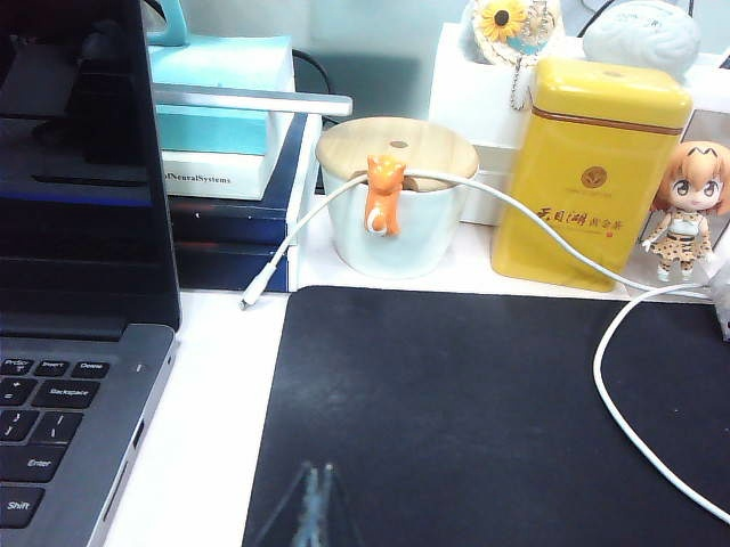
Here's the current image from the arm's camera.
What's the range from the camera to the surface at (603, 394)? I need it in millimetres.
274 mm
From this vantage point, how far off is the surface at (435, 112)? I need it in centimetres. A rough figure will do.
37 cm
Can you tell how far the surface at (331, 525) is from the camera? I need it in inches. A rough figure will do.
8 in
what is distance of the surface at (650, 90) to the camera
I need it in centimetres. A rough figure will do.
29 cm
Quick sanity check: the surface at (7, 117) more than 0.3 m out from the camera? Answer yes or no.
no
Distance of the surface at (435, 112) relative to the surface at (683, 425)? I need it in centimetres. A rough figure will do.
25 cm
